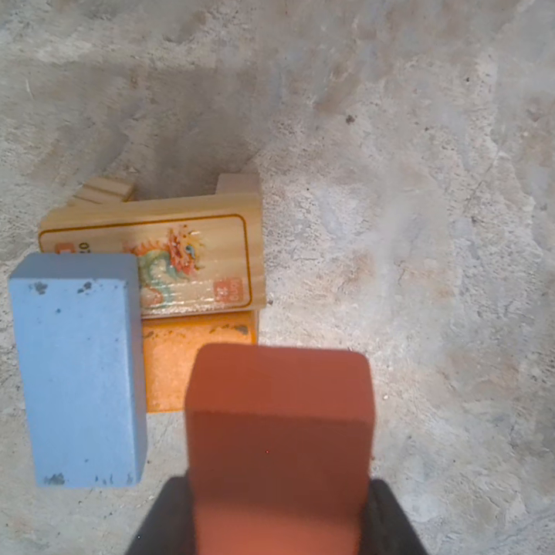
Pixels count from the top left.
Input: Which way would a fan aimed from the printed tan block at <190, 257> at the blue block at <82, 369> push the air, right or left as seen by the camera?
Output: Left
Input: Turn this picture upside down. Is the red-orange block at <279, 434> then on the left or right of the printed tan block at <190, 257>?
Output: Left
Input: Moving sideways at a steady speed, the blue block at <82, 369> would exit the picture quickest by heading which way, right or left?
Output: Left
Input: Suppose the blue block at <82, 369> were placed in the red-orange block at <279, 434>'s spot. Would it appear larger in the camera image than it does now?
Output: Yes
Input: If the items were numbered upward starting from the bottom of the picture, which of the printed tan block at <190, 257> or the red-orange block at <279, 434> gets the smaller number?
Output: The red-orange block
Input: Relative to the red-orange block at <279, 434>, does the blue block at <82, 369> belong to the foreground or the background of the shot?
Output: The background
